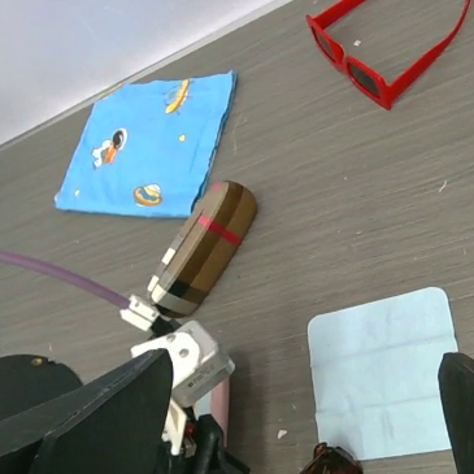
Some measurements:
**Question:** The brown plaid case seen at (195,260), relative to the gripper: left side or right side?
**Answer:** Should be left.

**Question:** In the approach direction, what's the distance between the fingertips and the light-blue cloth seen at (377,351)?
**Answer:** 0.176 metres along the approach axis.

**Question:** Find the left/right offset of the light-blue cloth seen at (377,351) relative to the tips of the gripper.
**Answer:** Estimate: 0.061 metres right.

